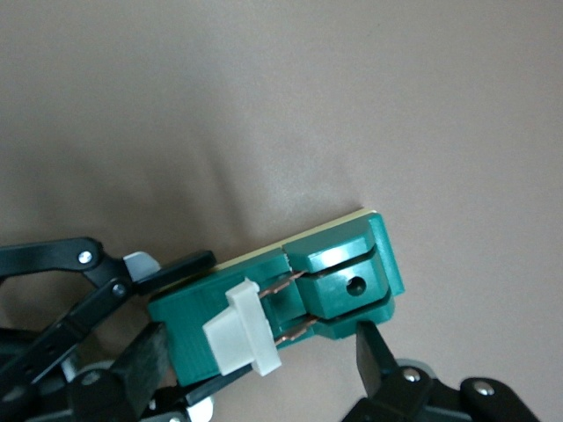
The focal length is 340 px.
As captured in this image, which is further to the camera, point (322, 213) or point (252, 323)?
point (322, 213)

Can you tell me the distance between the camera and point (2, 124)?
168mm

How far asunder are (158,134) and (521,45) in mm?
215

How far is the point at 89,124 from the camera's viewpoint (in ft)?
0.566

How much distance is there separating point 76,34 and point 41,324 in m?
0.149

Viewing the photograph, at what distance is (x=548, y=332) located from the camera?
21.4 centimetres

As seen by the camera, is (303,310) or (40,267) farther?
(303,310)

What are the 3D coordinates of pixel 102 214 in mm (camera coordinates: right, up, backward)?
(-94, -1, -176)

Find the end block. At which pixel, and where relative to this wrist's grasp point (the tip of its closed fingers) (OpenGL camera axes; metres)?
(347, 276), offset (0.038, 0.032, 0.018)

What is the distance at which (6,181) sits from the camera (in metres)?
0.169

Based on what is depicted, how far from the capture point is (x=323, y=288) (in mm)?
145

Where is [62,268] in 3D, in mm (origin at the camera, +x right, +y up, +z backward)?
(-89, -23, -136)

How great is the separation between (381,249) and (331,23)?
125 millimetres

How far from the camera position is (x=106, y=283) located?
14.3 cm

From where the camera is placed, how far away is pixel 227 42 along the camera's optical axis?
0.179 metres

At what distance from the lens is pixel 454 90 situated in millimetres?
196

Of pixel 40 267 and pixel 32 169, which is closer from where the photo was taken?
pixel 40 267

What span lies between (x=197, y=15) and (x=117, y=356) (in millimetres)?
185
